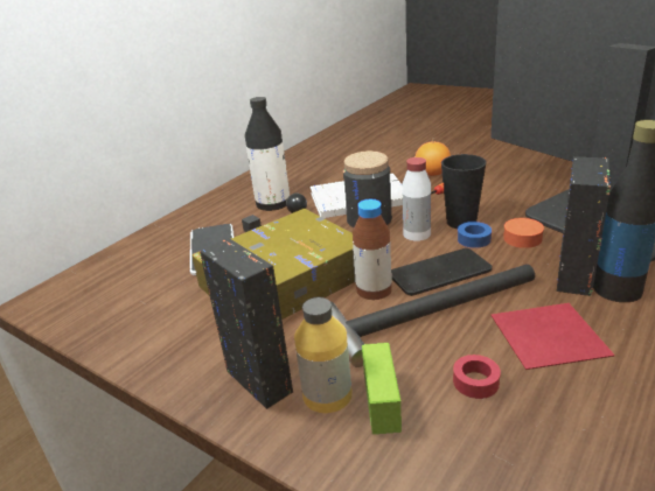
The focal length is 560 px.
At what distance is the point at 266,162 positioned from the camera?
3.388 feet

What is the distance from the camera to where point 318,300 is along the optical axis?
1.950 feet

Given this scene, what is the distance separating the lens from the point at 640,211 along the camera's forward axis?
682 millimetres

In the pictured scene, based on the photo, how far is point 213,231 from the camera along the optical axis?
1010 mm

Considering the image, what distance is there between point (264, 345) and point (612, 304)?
0.464 meters

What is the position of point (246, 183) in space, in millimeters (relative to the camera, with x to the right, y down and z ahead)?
(-174, -133, 1209)

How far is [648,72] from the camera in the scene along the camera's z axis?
78.2 cm

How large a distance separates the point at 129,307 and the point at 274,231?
0.247 m

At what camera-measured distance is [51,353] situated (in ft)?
2.555

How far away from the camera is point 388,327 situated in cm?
73.2

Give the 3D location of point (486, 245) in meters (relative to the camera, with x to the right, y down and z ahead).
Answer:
(0.251, 0.000, 0.900)

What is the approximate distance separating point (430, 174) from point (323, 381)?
0.646m

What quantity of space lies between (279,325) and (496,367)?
9.76 inches

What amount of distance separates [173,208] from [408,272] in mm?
532

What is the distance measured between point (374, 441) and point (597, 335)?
314mm

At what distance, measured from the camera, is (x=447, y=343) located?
2.320 ft

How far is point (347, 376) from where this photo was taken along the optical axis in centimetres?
61.6

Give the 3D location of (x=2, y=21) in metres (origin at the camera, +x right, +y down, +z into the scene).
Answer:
(-0.464, -0.320, 0.793)
